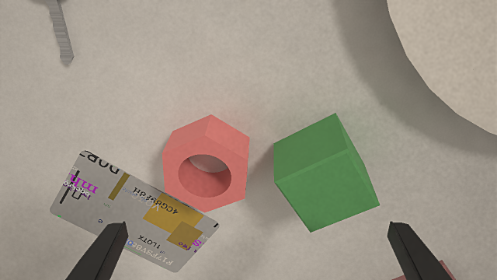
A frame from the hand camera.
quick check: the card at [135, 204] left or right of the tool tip Left.
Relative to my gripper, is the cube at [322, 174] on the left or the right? Right for the cube at [322, 174].
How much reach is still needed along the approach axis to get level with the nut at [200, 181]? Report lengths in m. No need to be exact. 0.06 m ahead.
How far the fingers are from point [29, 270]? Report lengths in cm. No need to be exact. I'd put it at 20 cm.
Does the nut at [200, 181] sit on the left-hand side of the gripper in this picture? Yes
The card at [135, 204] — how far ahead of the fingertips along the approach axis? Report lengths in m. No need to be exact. Around 0.07 m forward.
